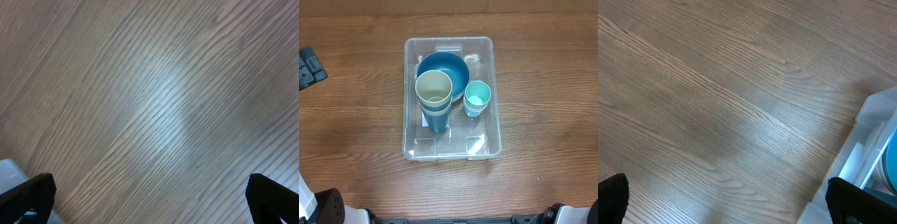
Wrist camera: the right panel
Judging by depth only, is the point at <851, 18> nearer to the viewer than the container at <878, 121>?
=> Nope
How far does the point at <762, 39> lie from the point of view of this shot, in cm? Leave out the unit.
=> 45.9
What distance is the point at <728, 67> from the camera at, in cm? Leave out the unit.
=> 45.0
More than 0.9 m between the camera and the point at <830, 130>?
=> Nope
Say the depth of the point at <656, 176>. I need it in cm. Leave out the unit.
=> 42.8
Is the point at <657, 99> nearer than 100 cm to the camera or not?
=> Yep
